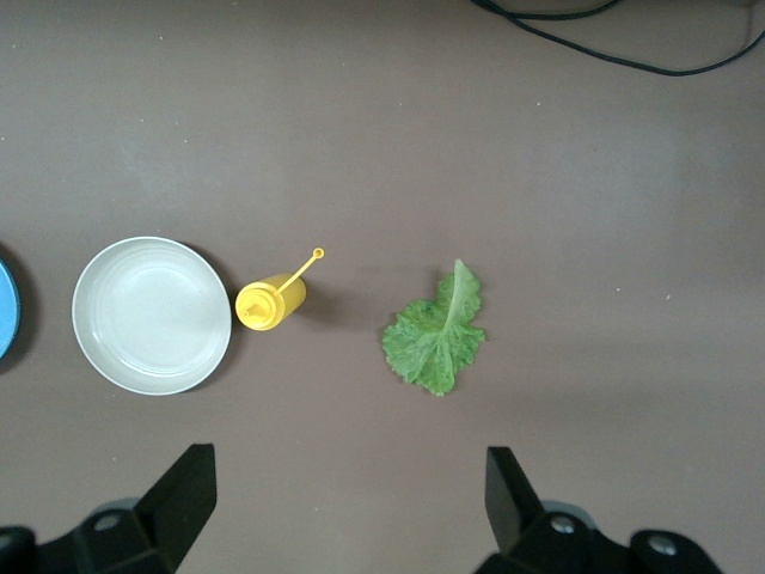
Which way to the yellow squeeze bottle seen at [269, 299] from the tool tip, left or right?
Easy: left.
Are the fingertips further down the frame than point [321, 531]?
No.
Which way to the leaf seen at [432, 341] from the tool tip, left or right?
Easy: right.
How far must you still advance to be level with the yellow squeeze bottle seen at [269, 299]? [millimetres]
Approximately 272mm.
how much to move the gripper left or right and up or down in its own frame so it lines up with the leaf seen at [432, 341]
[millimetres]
Move 72mm to the right and 52mm down.
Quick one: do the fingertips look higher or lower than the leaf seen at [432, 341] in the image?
The fingertips are lower in the image.
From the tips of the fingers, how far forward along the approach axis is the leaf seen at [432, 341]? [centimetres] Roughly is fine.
40cm or so.
